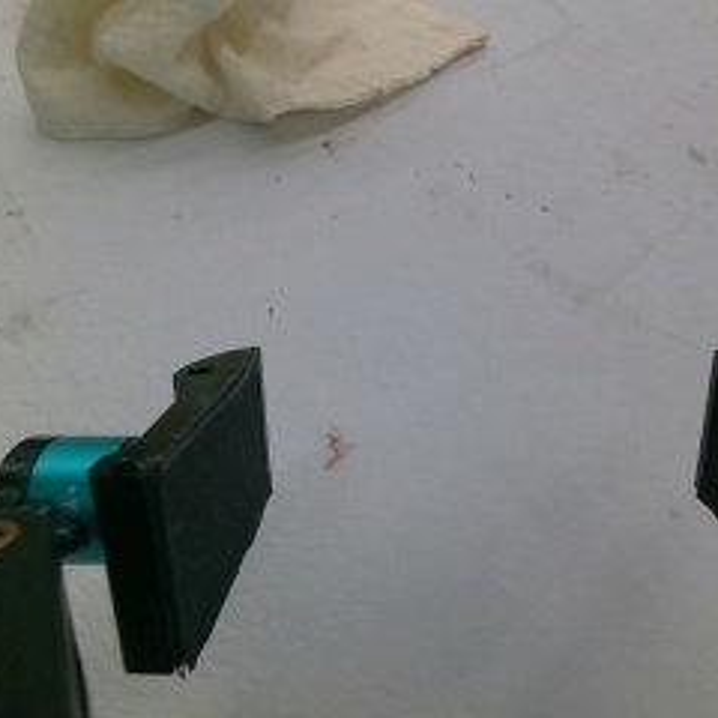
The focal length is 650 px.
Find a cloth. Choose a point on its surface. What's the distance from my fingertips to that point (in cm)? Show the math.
Where the fingertips would meet: pixel (477, 402), depth ≈ 11.4 cm
Cloth: pixel (130, 64), depth ≈ 22.9 cm
Ahead = object depth - fingertip depth = 22.9 - 11.4 = 11.5 cm
Right of the fingertips ≈ -11.3 cm
Down from the fingertips ≈ -11.2 cm
Straight-line distance = sqrt(ahead^2 + right^2 + down^2) = sqrt(11.5^2 + (-11.3)^2 + (-11.2)^2) = 19.6 cm
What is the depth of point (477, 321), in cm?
20.0
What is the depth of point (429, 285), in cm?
20.9
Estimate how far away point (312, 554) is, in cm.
15.2
